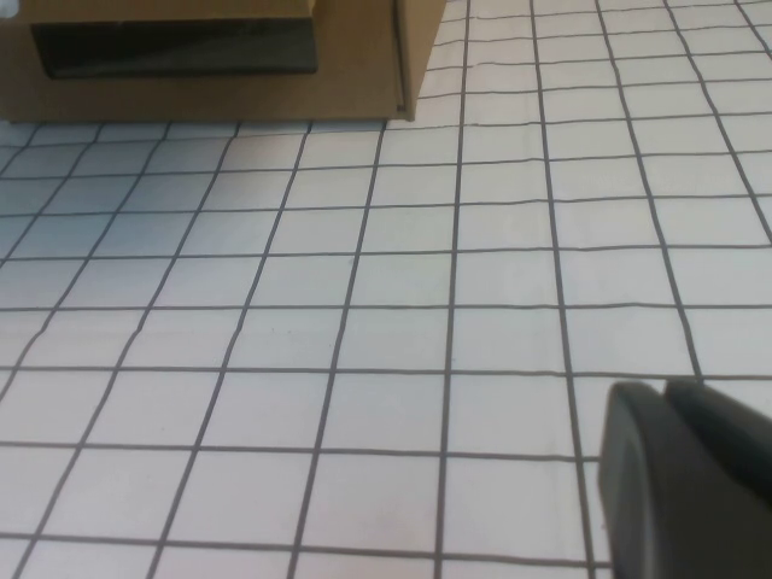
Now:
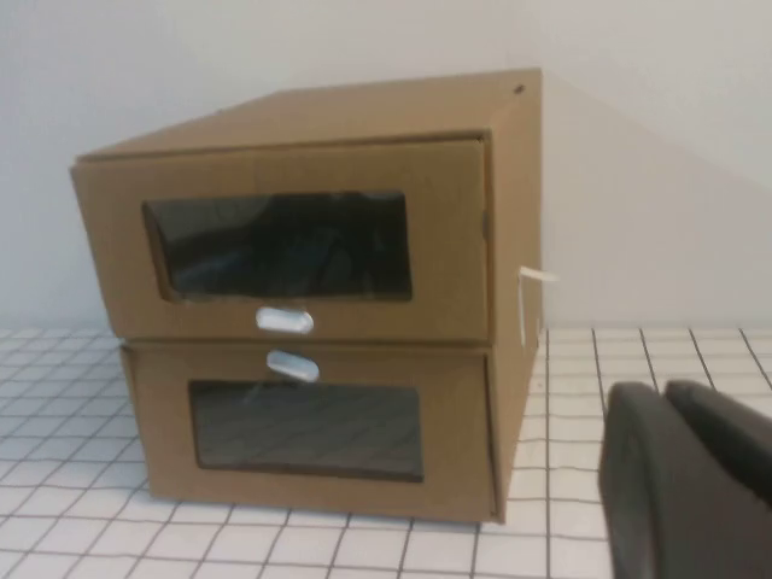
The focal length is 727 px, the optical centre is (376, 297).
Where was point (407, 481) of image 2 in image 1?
[299, 75]
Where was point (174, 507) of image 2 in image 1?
[33, 131]
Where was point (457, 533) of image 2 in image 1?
[360, 132]
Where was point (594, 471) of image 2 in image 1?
[516, 64]
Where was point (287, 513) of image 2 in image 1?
[166, 127]
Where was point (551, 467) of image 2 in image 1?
[469, 65]
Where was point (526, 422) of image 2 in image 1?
[443, 27]
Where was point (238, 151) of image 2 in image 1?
out of view
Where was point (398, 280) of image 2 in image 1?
out of view
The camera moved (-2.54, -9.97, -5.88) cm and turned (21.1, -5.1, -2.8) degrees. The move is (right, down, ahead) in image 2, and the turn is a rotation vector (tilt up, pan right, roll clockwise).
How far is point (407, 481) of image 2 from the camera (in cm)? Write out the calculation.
Same point in image 1: (299, 75)
Lens distortion: small
Corrected for the turn = (299, 75) rotated by (-21.1, 5.1, 2.8) degrees = (371, 348)
Shift in y = 348 − 481 = -133 px
Pixels from centre = 348 − 297 = 51 px
Depth = (focal length × move down − pixels from centre × move ahead) ÷ shift = (727 × (-9.97) − 51 × (-5.88)) ÷ (-133) = (-7248.19 − (-299.88)) ÷ (-133) = -6948.31 ÷ (-133) = 52.2 cm
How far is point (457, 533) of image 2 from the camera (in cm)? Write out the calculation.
Same point in image 1: (360, 132)
Lens distortion: small
Corrected for the turn = (360, 132) rotated by (-21.1, 5.1, 2.8) degrees = (427, 404)
Shift in y = 404 − 533 = -129 px
Pixels from centre = 404 − 297 = 107 px
Depth = (focal length × move down − pixels from centre × move ahead) ÷ shift = (727 × (-9.97) − 107 × (-5.88)) ÷ (-129) = (-7248.19 − (-629.16)) ÷ (-129) = -6619.03 ÷ (-129) = 51.3 cm
